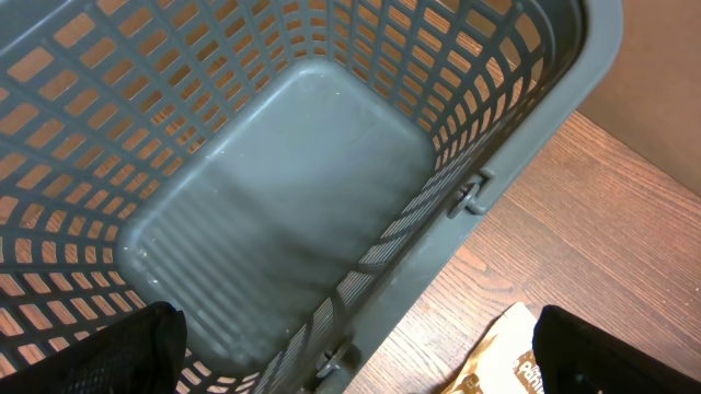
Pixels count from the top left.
<question>Which side would I find the grey basket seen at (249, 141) on relative to my fingers, left or right?</question>
<answer>Left</answer>
<question>How far forward is the grey basket, measured from the fingertips along where the gripper points (meters)?</question>
<answer>Roughly 0.36 m</answer>
